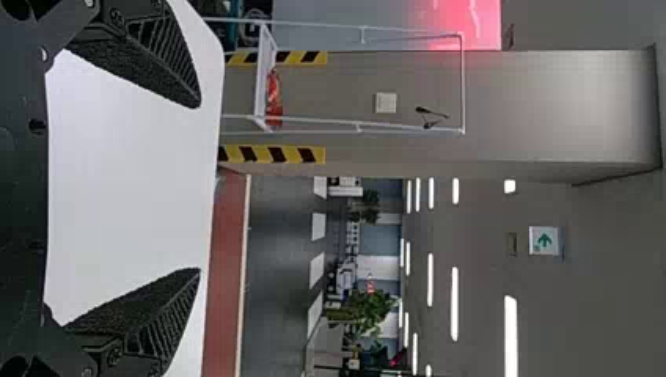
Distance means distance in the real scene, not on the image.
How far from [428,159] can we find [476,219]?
3.514 m

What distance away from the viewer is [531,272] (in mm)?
3314

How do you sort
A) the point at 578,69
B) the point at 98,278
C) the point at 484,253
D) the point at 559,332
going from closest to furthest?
the point at 98,278
the point at 578,69
the point at 559,332
the point at 484,253

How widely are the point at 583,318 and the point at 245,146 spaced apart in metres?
2.731

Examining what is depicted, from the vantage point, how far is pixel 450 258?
6.656m

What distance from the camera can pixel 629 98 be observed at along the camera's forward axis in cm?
192.3

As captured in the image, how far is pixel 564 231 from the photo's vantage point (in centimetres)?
277.4

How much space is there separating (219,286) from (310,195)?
150.72 inches

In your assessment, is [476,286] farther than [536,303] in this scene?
Yes

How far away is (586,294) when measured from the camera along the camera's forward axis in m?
2.484

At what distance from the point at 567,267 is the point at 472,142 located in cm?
159.7

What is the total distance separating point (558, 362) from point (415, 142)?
7.696 feet

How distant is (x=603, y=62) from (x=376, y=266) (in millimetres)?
10947

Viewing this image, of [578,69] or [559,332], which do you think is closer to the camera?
[578,69]

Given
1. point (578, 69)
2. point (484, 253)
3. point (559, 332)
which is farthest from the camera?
point (484, 253)

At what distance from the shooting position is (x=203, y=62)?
53.7cm

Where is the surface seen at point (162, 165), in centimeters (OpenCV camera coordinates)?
(-22.2, -2.8, 44.0)

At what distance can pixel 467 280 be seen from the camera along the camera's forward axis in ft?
17.954

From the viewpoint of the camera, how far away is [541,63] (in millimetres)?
2005

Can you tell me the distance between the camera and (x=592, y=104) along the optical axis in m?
1.940

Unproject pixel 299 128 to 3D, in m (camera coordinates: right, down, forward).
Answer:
(-0.207, -0.360, 2.076)

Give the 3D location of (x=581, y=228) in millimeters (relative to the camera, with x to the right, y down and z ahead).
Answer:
(1890, 316, 2560)

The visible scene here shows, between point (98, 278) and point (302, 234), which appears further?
point (302, 234)
